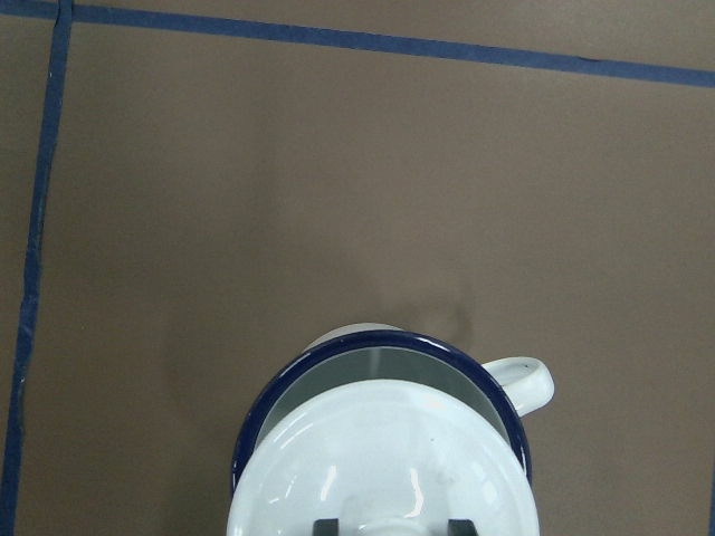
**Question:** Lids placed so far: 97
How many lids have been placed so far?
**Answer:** 97 lids

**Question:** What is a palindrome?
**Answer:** A palindrome is a word or phrase that reads the same forwards and backwards.

**Question:** What's the distance from my viewpoint to the white round lid at x=380, y=458 (mm)?
**Answer:** 162

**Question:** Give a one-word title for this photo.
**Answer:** Cookware

**Question:** How far into the scene is the point at x=371, y=216, counting from the camera (mm)?
**Answer:** 294

**Question:** Which sits closer to the camera, the point at x=164, y=337 or the point at x=396, y=400, in this frame?
**Answer:** point at x=396, y=400

**Question:** For this image, determine the depth of the point at x=77, y=455. I need it in mm.
**Answer:** 285

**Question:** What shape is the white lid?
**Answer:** The white lid is round.

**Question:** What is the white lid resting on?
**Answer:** A pot with a dark blue rim

